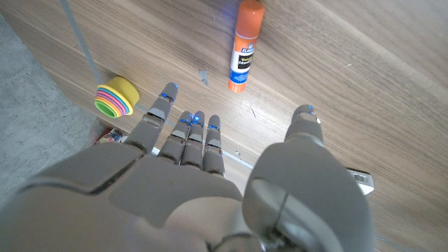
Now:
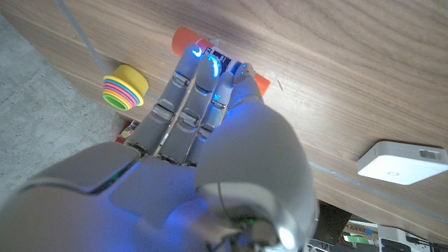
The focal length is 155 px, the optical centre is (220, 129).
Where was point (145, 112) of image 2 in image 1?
[132, 121]
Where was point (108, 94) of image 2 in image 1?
[100, 102]
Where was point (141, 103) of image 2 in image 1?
[130, 113]
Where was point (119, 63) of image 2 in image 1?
[114, 75]
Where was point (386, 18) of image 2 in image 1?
[320, 79]
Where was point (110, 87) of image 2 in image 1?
[103, 95]
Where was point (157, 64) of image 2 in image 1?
[152, 81]
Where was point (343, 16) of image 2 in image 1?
[294, 72]
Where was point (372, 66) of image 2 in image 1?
[316, 108]
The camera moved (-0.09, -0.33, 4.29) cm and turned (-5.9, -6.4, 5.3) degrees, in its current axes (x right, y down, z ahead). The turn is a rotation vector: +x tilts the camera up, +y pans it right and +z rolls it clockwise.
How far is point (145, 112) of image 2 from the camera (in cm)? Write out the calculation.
In image 1: (132, 121)
Lens distortion: small
Without the rotation = (132, 121) rotated by (5.9, 6.4, -5.3) degrees = (152, 113)
Parallax in x = 152 - 145 = 7 px, too small to triangulate
Depth by eye: about 52.2 cm
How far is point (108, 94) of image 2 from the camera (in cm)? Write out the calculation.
In image 1: (100, 102)
Lens distortion: small
Without the rotation = (100, 102) rotated by (5.9, 6.4, -5.3) degrees = (121, 98)
Parallax in x = 121 - 108 = 13 px
Pixels from centre = 121 - 220 = -99 px
Depth = (focal length * move right - pixels from centre * move ahead) / parallax = (155 * (-0.09) - (-99) * 4.29) / 13 = (-13.95 - (-424.71)) / 13 = 410.76 / 13 = 31.6 cm
